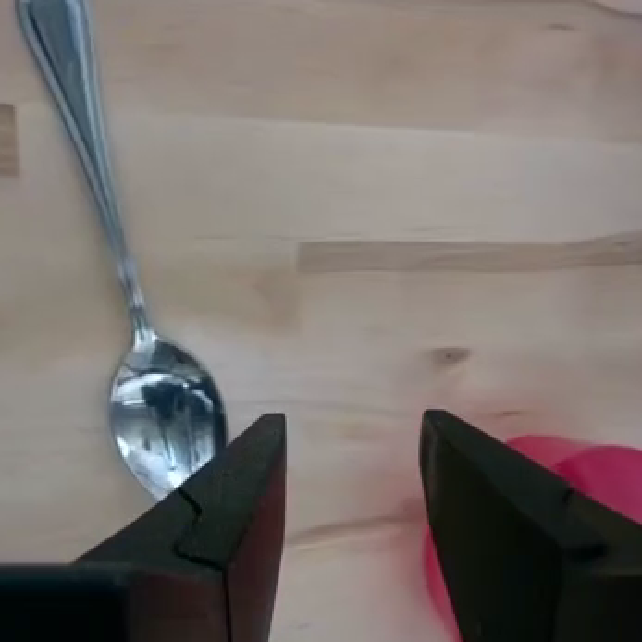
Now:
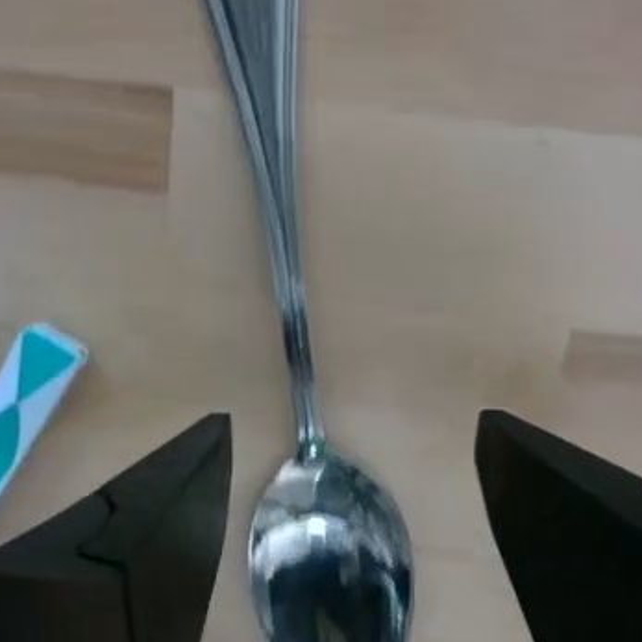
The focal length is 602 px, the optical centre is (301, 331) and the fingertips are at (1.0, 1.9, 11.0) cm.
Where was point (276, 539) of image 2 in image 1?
[127, 386]
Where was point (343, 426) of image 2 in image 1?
[162, 324]
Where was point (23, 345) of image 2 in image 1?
out of view
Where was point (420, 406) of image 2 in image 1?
[212, 303]
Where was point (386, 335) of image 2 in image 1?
[183, 259]
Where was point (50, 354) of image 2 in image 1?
out of view
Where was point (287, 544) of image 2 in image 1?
[135, 388]
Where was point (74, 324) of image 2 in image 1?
out of view
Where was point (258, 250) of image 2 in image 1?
[89, 212]
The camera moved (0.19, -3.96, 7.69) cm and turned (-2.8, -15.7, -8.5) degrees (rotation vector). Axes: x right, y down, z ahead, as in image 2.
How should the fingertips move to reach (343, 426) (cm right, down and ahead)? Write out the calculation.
Same point in image 1: (162, 324)
Lens distortion: small
Corrected for the turn = (162, 324) rotated by (2.8, 15.7, 8.5) degrees = (333, 287)
Disparity in y = 287 − 426 = -139 px
Pixels from centre = 287 − 331 = -44 px
Depth = (focal length × move down − pixels from centre × move ahead) ÷ disparity = (602 × (-3.96) − (-44) × 7.69) ÷ (-139) = (-2383.92 − (-338.36)) ÷ (-139) = -2045.56 ÷ (-139) = 14.7 cm
Right of the camera = (x − centre x) × depth ÷ focal length = (343 − 301) × 14.7 ÷ 602 = 1.0 cm
Down from the camera = (y − centre y) × depth ÷ focal length = (426 − 331) × 14.7 ÷ 602 = 2.3 cm
Offset = (right, down, depth) − fingertips = (1.0, 2.3, 14.7) − (1.0, 1.9, 11.0) = (0.0, 0.4, 3.7) cm
Would closing now pinch that exact spot? no
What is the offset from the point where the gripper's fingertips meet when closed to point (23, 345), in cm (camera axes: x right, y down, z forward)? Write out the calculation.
Same point in image 1: out of view, so can't triangulate
Estimated depth ≈ 13.1 cm
Right of the camera = (x − centre x) × depth ÷ focal length = (23 − 301) × 13.1 ÷ 602 = -6.0 cm
Down from the camera = (y − centre y) × depth ÷ focal length = (345 − 331) × 13.1 ÷ 602 = 0.3 cm
Offset = (right, down, depth) − fingertips = (-6.0, 0.3, 13.1) − (1.0, 1.9, 11.0) = (-7.0, -1.6, 2.1) cm
Would closing now pinch that exact spot? no
